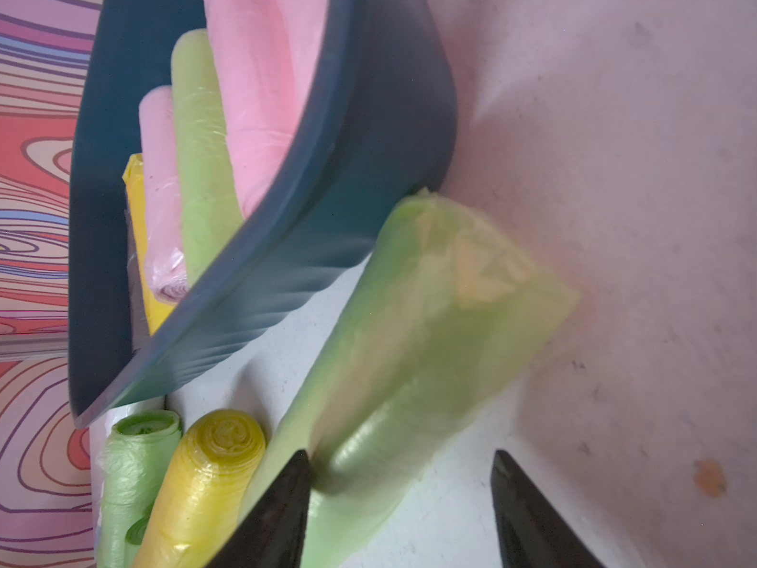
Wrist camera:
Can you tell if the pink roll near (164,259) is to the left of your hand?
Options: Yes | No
Yes
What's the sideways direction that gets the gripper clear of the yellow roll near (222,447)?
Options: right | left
right
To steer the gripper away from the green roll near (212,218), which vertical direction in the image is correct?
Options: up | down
down
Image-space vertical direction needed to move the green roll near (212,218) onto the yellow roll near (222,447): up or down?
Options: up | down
down
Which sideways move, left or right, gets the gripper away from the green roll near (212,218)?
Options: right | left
right
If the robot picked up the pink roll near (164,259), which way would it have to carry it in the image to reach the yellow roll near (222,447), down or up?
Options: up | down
down
